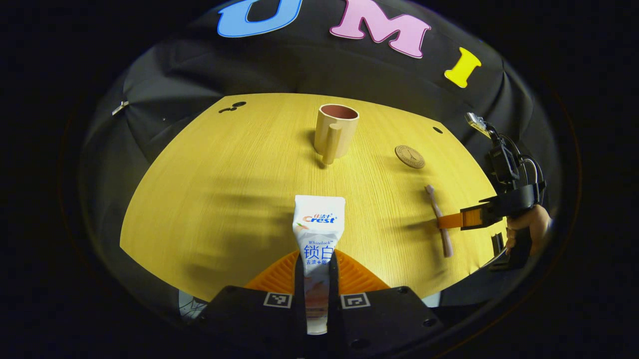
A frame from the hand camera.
Determine the distance from the point at (428, 258) to the point at (447, 143). I need it in centimetres. A rough figure will do.
Answer: 55 centimeters.
Determine the distance from the point at (371, 139) to the point at (340, 224). I need it in centimetres. A rough figure will do.
Answer: 34 centimeters.
Determine the distance from the point at (255, 208) to the point at (444, 245). I need it in centimetres. A rough figure will do.
Answer: 36 centimeters.
Checking: how far is the point at (340, 224) from my camera right now? I need it in centimetres. A rough figure will do.
Answer: 13 centimeters.
Of the point at (371, 139) and the point at (447, 143), which sits deeper in the scene?
Answer: The point at (447, 143).
What depth does the camera see the point at (255, 208) at? I need it in centimetres. A rough figure will do.
Answer: 24 centimeters.
What's the distance from my viewpoint to the point at (428, 258)? I need it in centimetres. A rough figure will do.
Answer: 20 centimeters.
What's the camera depth reading for the point at (347, 279)? I need it in centimetres. A rough figure will do.
Answer: 9 centimeters.
